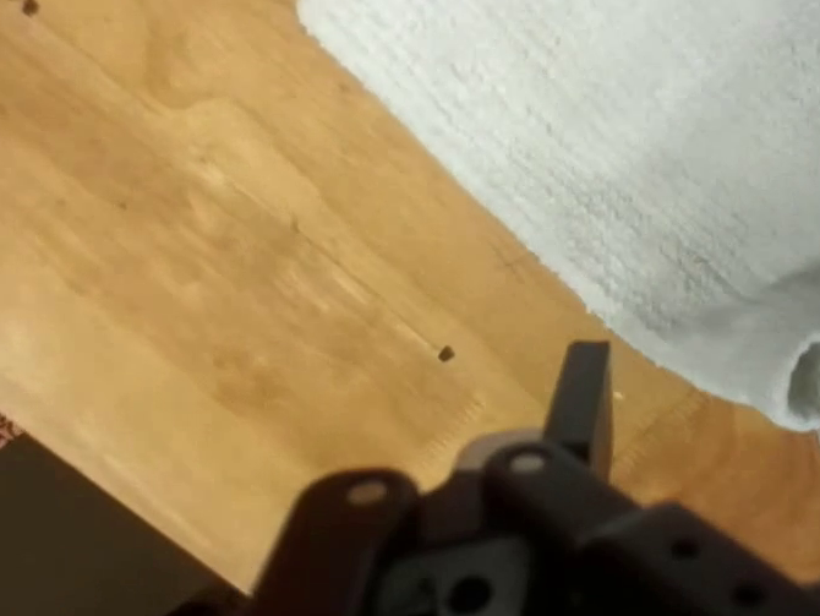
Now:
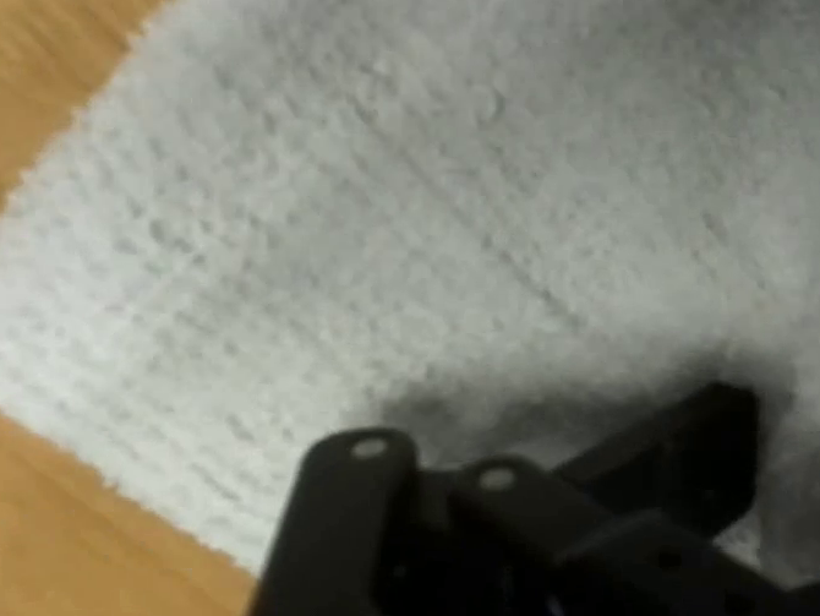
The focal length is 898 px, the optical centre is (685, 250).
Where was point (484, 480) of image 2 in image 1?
on the gripper
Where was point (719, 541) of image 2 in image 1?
on the gripper
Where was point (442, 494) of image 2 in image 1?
on the gripper
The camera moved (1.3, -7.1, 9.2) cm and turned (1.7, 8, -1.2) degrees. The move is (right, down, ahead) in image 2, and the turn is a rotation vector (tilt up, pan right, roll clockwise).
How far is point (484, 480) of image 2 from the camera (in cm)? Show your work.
Match in image 1: it moves with the camera, so can't triangulate
Depth by eye ≈ 11.1 cm
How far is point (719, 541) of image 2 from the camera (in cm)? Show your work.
Match in image 1: it moves with the camera, so can't triangulate
Depth by eye ≈ 9.2 cm
